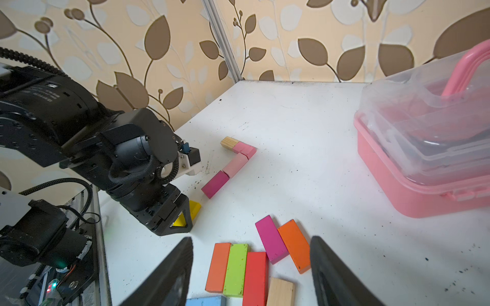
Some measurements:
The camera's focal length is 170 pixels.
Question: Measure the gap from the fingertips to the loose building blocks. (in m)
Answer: 0.178

